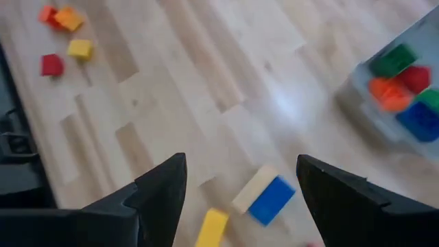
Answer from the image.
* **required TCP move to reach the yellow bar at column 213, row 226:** 2.3 centimetres to the left, 18.2 centimetres down, 14.0 centimetres forward.
